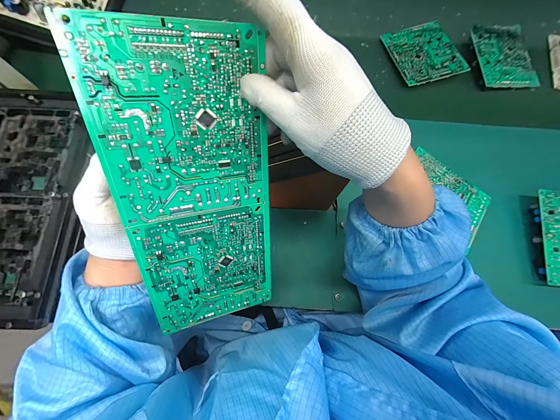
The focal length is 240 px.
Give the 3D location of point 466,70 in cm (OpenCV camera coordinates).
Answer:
(35.5, -26.5, 45.0)

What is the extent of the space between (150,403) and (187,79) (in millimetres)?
258

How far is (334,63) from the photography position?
0.459 feet

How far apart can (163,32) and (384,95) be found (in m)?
0.467

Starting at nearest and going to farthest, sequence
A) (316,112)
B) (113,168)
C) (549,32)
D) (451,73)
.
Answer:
(316,112) → (113,168) → (451,73) → (549,32)

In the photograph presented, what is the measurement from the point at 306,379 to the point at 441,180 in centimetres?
36.4

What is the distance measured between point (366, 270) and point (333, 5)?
0.565 meters

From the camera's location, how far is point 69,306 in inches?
8.21

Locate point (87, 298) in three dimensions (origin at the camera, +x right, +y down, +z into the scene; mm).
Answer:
(-178, 82, 219)

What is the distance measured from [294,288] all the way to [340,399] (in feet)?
0.556

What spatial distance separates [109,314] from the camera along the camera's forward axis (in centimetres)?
22.7

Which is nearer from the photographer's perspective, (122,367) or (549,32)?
(122,367)

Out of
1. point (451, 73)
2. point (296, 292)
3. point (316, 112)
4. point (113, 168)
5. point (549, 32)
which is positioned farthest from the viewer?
point (549, 32)

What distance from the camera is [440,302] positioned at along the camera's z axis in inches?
9.86

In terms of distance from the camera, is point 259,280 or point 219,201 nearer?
point 219,201

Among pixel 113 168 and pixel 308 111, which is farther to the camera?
pixel 113 168

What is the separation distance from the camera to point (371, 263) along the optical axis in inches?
9.78

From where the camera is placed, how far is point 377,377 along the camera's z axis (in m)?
0.200

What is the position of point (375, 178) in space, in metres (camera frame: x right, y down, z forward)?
(0.065, -0.021, 0.161)

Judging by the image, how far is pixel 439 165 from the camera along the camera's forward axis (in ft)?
1.298

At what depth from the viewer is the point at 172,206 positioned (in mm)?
209

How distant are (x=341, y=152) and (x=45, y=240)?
0.412 metres

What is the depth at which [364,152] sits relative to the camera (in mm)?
154
